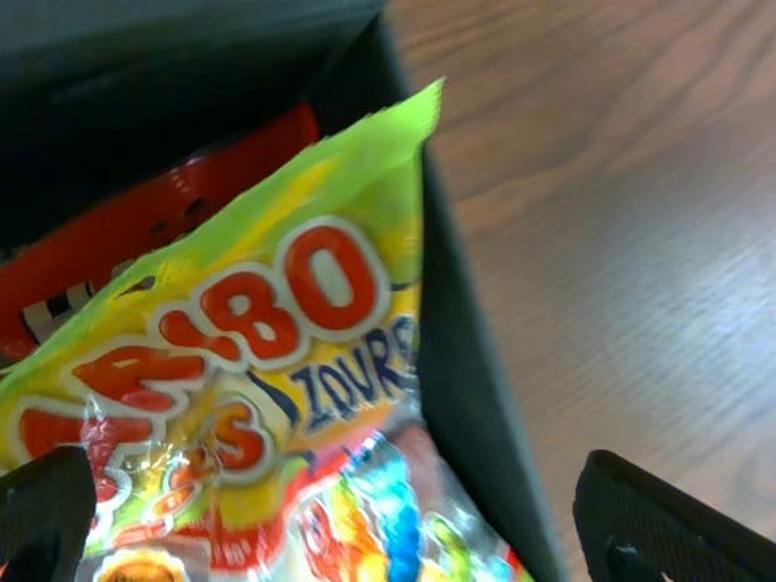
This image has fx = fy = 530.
[INFO] sideways alignment to the red packet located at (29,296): 0.071 m left
[INFO] in-hand camera vertical offset from the tool axis to the red packet: 0.016 m up
[INFO] forward end effector travel left to the gummy bag located at (223,372): 0.022 m
[INFO] gripper lateral delta to the gummy bag located at (223,372): 0.022 m left
[INFO] the gummy bag located at (223,372) vertical displacement from fingertip boresight, wrist camera: 0.008 m up
[INFO] the red packet forward distance from tips along the approach axis: 0.041 m
